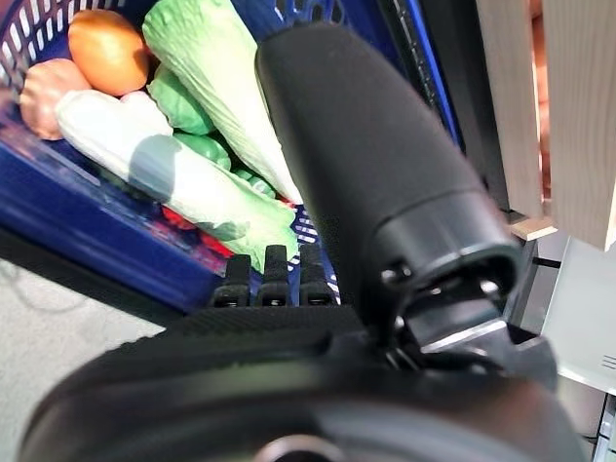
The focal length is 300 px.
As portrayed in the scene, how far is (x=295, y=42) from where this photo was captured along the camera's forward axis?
0.258 ft

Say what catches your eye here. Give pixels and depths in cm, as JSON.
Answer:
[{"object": "white radish", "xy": [143, 157], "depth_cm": 29.1}]

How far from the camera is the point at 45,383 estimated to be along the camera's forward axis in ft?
1.283

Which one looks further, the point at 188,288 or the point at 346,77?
the point at 188,288

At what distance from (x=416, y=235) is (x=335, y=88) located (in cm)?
3.9

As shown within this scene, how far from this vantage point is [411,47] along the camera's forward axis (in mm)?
271

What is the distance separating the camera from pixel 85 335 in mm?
408

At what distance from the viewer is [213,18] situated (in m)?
0.243

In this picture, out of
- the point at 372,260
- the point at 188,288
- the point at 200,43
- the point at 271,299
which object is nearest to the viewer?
the point at 372,260

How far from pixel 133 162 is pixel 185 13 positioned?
143 mm

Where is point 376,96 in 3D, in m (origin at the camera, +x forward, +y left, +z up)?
(0.065, -0.015, 0.030)

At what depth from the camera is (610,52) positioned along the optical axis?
0.202 metres

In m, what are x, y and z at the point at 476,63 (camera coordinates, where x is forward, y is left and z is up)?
(0.294, -0.169, 0.168)

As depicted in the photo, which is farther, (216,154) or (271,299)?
(216,154)

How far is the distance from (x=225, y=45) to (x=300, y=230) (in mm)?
252

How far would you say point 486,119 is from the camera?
1.114 feet

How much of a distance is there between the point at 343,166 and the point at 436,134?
2.1 cm

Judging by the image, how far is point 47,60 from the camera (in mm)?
283
